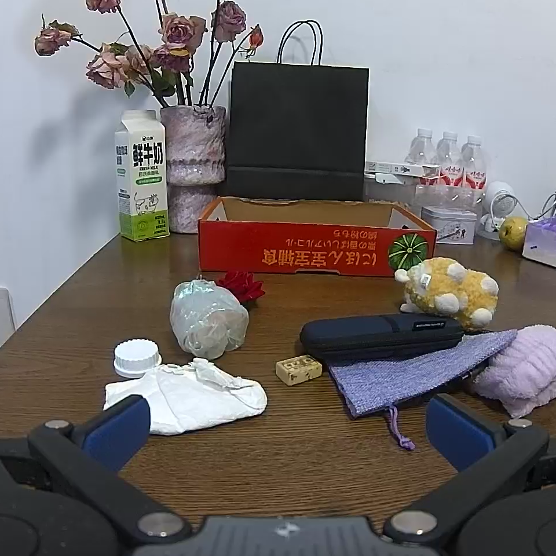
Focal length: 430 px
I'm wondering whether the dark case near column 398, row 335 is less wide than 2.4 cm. no
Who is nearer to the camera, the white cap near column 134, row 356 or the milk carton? Measured from the camera, the closer of the white cap near column 134, row 356 and the milk carton is the white cap.
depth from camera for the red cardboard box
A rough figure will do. The estimated depth of the red cardboard box from the camera is 57 cm.
